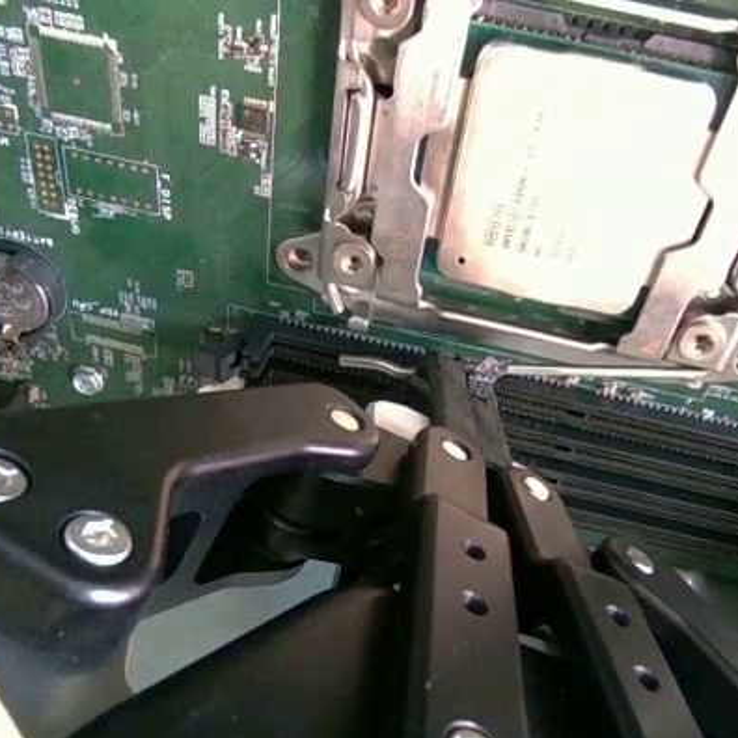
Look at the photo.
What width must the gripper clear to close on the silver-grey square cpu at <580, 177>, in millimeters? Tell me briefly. The breadth of the silver-grey square cpu at <580, 177> is about 43 mm.
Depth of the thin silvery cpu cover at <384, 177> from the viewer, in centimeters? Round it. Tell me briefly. The camera is separated from the thin silvery cpu cover at <384, 177> by 13 cm.
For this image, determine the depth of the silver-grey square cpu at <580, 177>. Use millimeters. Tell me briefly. The estimated depth of the silver-grey square cpu at <580, 177> from the camera is 125 mm.
